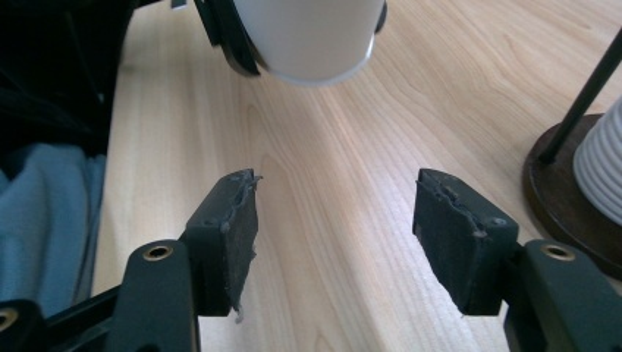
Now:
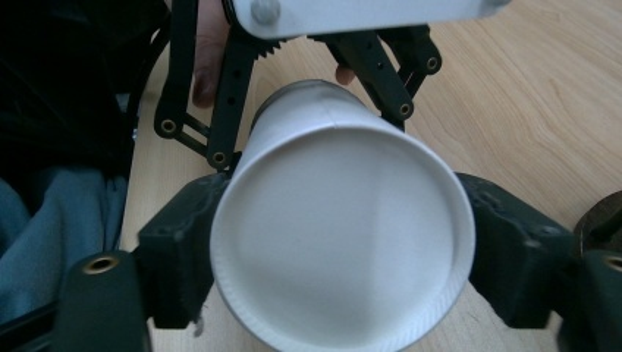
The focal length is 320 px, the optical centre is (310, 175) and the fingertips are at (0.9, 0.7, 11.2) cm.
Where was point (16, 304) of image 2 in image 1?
[5, 248]
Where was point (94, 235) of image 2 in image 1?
[79, 198]
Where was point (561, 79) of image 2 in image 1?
[513, 34]
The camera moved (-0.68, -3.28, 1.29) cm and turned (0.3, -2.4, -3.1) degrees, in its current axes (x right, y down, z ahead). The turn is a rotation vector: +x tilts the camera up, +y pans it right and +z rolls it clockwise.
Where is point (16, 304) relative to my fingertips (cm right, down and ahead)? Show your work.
Match in image 1: (5, 248)
Lens distortion: small
Corrected for the turn = (5, 248) rotated by (-0.3, 2.4, 3.1) degrees = (26, 231)
Parallax in y = 231 − 304 = -73 px
Pixels from centre = 231 − 175 = 56 px
Depth = (focal length × move down − pixels from centre × move ahead) ÷ parallax = (320 × (-3.28) − 56 × 1.29) ÷ (-73) = (-1049.6 − 72.24) ÷ (-73) = -1121.84 ÷ (-73) = 15.4 cm
Right of the camera = (x − centre x) × depth ÷ focal length = (16 − 310) × 15.4 ÷ 320 = -14.1 cm
Down from the camera = (y − centre y) × depth ÷ focal length = (304 − 175) × 15.4 ÷ 320 = 6.2 cm
Offset = (right, down, depth) − fingertips = (-14.1, 6.2, 15.4) − (0.9, 0.7, 11.2) = (-15.0, 5.5, 4.2) cm
Is that point where the fingertips would close? no
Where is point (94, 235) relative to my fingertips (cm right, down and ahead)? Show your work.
Match in image 1: (79, 198)
Lens distortion: small
Corrected for the turn = (79, 198) rotated by (-0.3, 2.4, 3.1) degrees = (98, 187)
Parallax in y = 187 − 235 = -48 px
Pixels from centre = 187 − 175 = 12 px
Depth = (focal length × move down − pixels from centre × move ahead) ÷ parallax = (320 × (-3.28) − 12 × 1.29) ÷ (-48) = (-1049.6 − 15.48) ÷ (-48) = -1065.08 ÷ (-48) = 22.2 cm
Right of the camera = (x − centre x) × depth ÷ focal length = (94 − 310) × 22.2 ÷ 320 = -15.0 cm
Down from the camera = (y − centre y) × depth ÷ focal length = (235 − 175) × 22.2 ÷ 320 = 4.2 cm
Offset = (right, down, depth) − fingertips = (-15.0, 4.2, 22.2) − (0.9, 0.7, 11.2) = (-15.9, 3.5, 11.0) cm
Is that point where the fingertips would close? no
